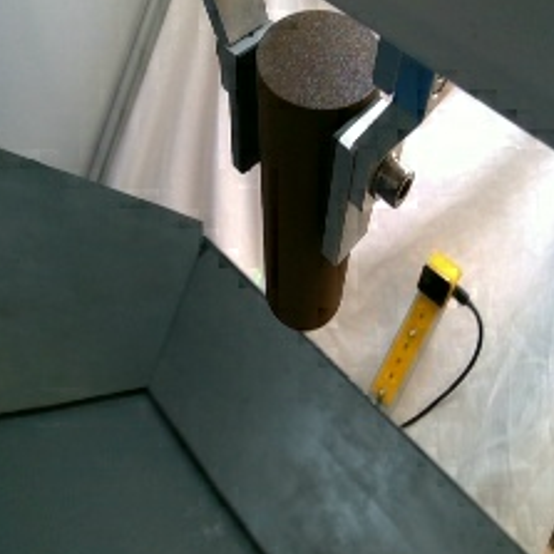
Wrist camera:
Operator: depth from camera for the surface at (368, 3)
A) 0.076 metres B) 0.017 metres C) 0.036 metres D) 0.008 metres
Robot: A)
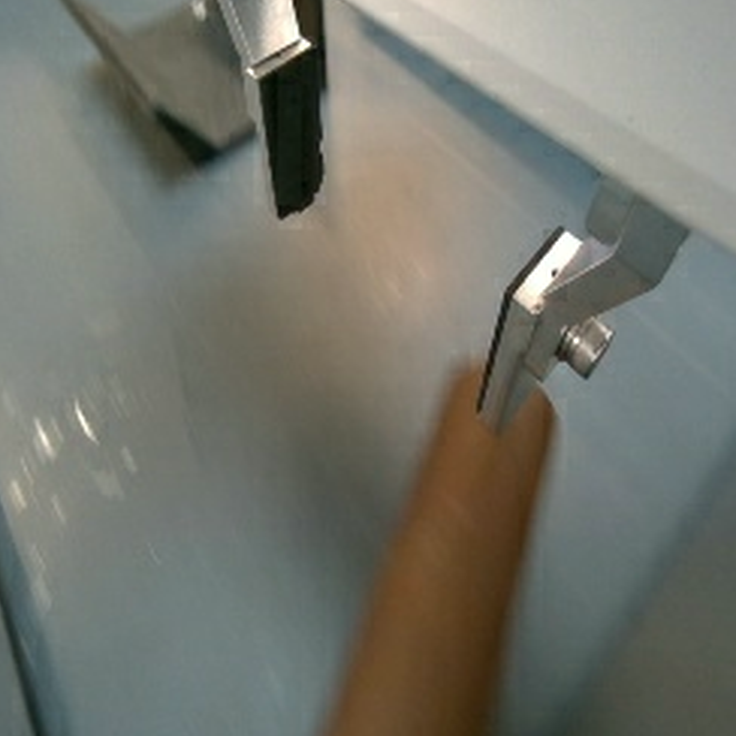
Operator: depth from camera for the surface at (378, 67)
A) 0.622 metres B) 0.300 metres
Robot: B)
